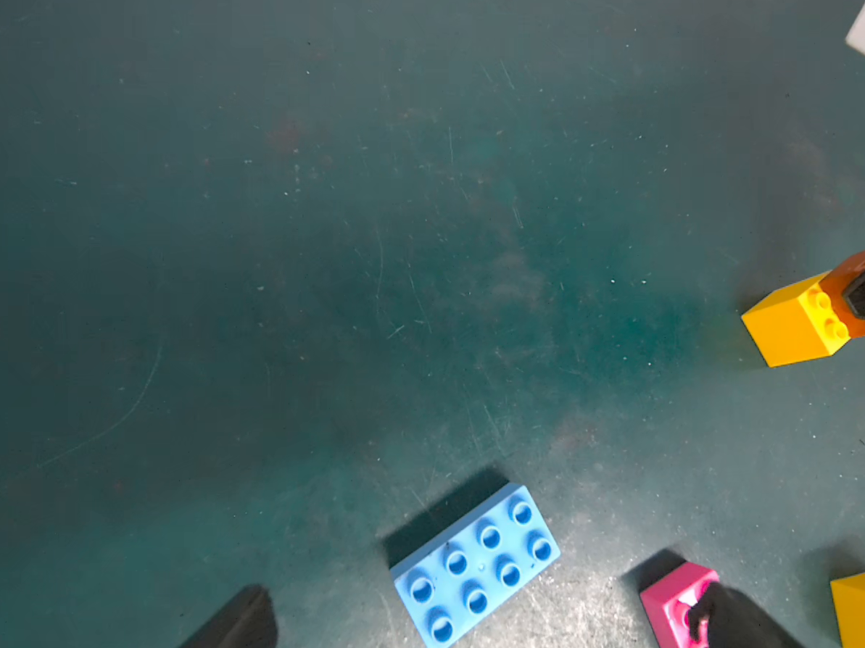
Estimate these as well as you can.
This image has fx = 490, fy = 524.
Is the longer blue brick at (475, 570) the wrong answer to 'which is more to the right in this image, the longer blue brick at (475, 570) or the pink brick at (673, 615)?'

yes

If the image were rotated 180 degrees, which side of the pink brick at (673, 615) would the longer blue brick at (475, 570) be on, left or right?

right

